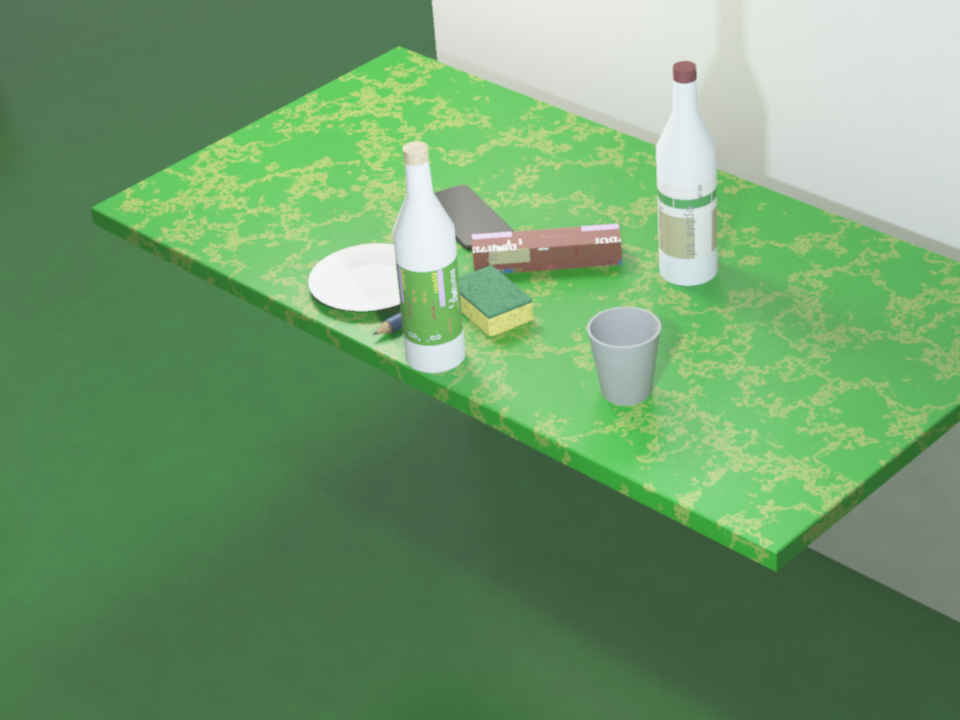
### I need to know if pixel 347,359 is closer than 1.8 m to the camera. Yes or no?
no

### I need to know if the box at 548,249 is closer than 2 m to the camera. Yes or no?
no

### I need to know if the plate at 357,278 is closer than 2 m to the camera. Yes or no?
no

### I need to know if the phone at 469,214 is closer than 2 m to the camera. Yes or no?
no

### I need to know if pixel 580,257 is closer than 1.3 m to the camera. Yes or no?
no

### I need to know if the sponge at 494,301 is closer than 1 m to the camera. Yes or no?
no

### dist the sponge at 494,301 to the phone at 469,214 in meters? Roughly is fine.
Measured point to point, the sponge at 494,301 and the phone at 469,214 are 0.3 m apart.

